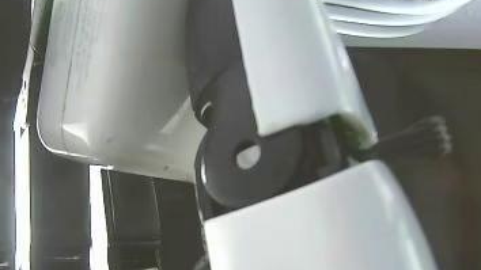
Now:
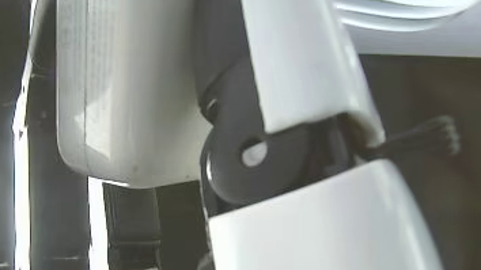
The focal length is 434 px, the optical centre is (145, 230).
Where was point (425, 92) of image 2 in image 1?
[415, 84]
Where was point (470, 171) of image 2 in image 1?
[461, 160]
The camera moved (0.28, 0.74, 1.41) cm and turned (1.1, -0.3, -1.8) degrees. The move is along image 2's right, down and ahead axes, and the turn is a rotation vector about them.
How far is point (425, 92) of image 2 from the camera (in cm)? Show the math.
Match in image 1: (415, 84)
Lens distortion: too large to triangulate
Estimated depth ~ 55.0 cm
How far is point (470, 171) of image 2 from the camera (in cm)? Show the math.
Match in image 1: (461, 160)
Lens distortion: too large to triangulate
Estimated depth ~ 54.5 cm
